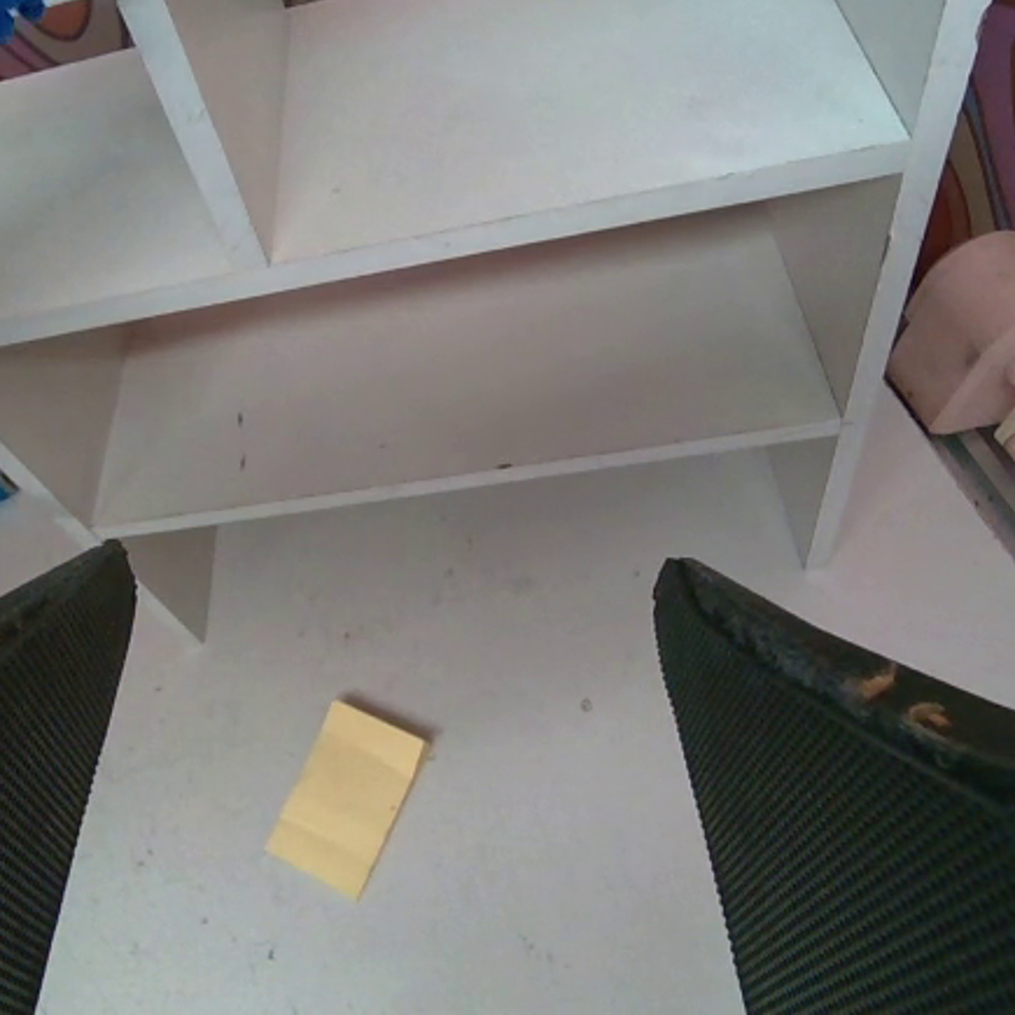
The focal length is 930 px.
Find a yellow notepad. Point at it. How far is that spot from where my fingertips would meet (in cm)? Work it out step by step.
Where the fingertips would meet: pixel (393, 573), depth ≈ 14.9 cm
Yellow notepad: pixel (341, 810), depth ≈ 42.7 cm
Forward = object depth - fingertip depth = 42.7 - 14.9 = 27.8 cm
Right of the fingertips ≈ -2.7 cm
Down from the fingertips ≈ 14.3 cm
Distance = sqrt(forward^2 + right^2 + down^2) = sqrt(27.8^2 + (-2.7)^2 + 14.3^2) = 31.4 cm
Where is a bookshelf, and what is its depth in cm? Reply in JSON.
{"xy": [563, 208], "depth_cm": 26.3}
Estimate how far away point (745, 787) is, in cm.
11.1
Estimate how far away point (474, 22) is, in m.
0.323
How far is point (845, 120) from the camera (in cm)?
25.4
